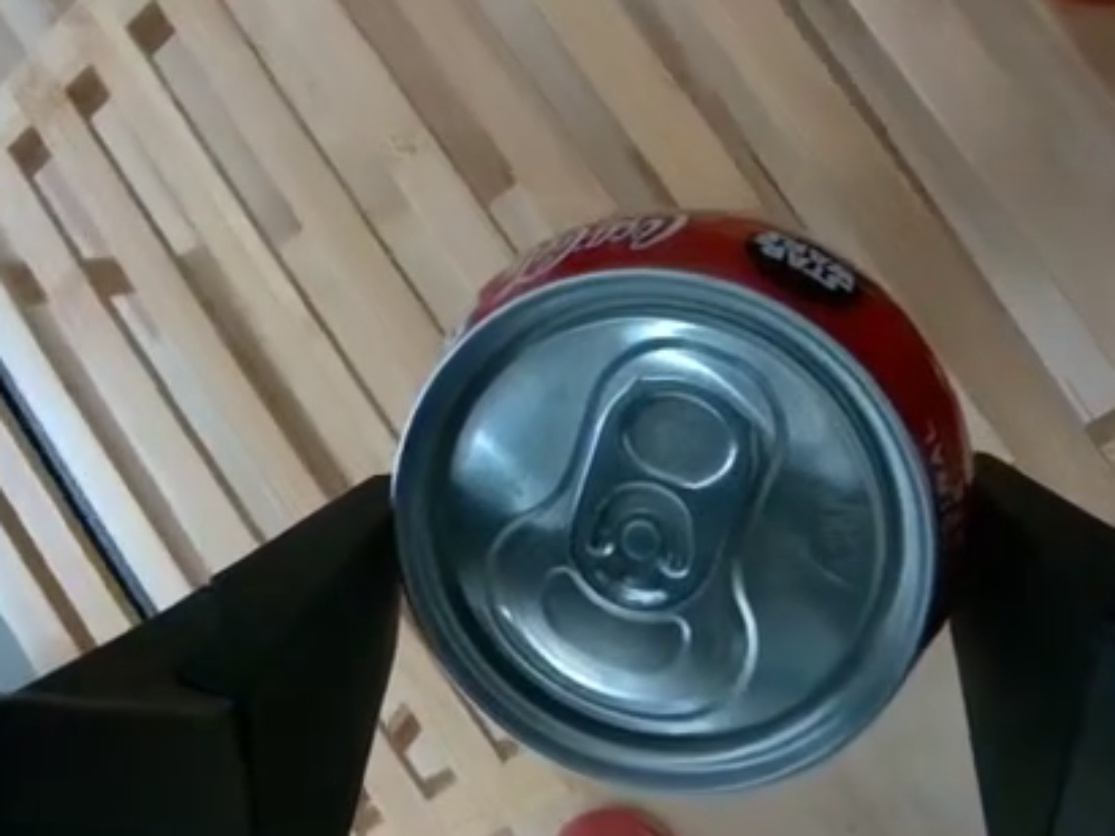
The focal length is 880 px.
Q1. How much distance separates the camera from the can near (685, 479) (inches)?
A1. 3.5 in

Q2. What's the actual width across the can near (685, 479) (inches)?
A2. 2.2 in

